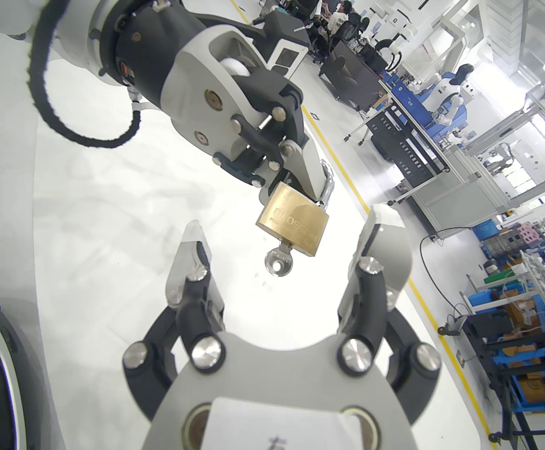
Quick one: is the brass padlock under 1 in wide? no
